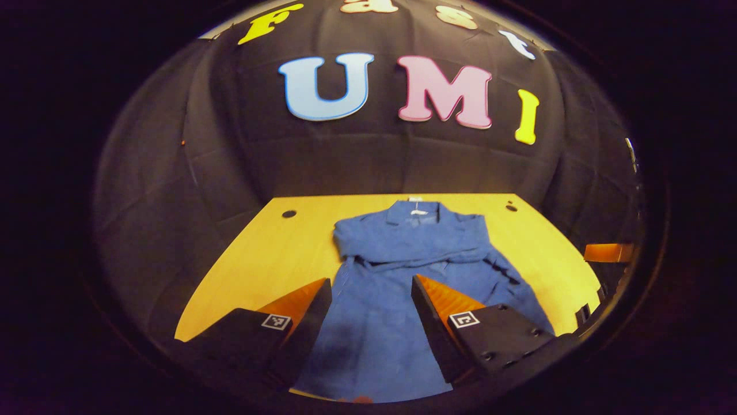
Prompt: Camera-wise, the surface at (417, 264) or the yellow wooden table at (270, 253), which is closer?
Response: The surface at (417, 264).

Prompt: Can you tell how far the blue button-up garment at (397, 271) is from the camera?
Response: ~348mm.

Prompt: Give me the range from the camera to the surface at (364, 280).
Response: ~332mm.

Prompt: Distance, the yellow wooden table at (270, 253) to the blue button-up garment at (397, 271)?
Response: ~321mm.

Prompt: Estimate the distance from the camera to the surface at (422, 231).
Response: ~438mm.

